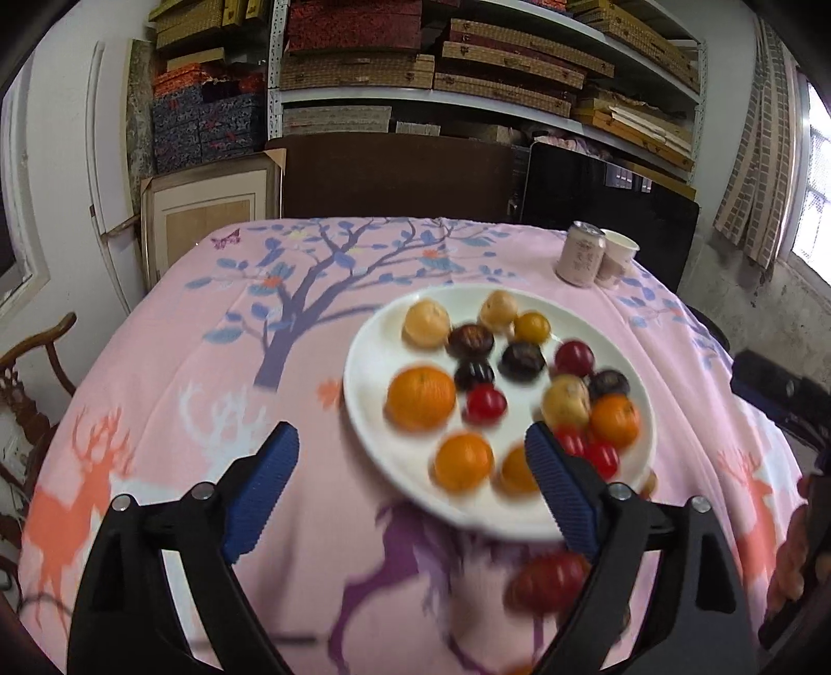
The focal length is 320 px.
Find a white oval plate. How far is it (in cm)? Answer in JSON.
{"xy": [379, 352], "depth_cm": 26.2}
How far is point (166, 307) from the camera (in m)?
0.308
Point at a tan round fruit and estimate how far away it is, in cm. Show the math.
Position in the image: (425, 322)
Endpoints: (417, 346), (437, 302)
Span in the image = √((437 − 417)² + (346 − 302)²) = 48 px
Physical span ≈ 4.4 cm
Depth = focal length × physical span / span in the image = 320 × 4.4 / 48 = 29.3 cm
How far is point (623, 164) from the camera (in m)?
1.002
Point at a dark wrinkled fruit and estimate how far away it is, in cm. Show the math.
Position in the image: (468, 340)
Endpoints: (447, 340), (493, 343)
Span in the image = √((493 − 447)² + (343 − 340)²) = 46 px
Physical span ≈ 4.1 cm
Depth = focal length × physical span / span in the image = 320 × 4.1 / 46 = 28.5 cm
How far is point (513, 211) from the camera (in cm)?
111.1
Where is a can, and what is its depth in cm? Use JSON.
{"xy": [581, 258], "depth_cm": 41.7}
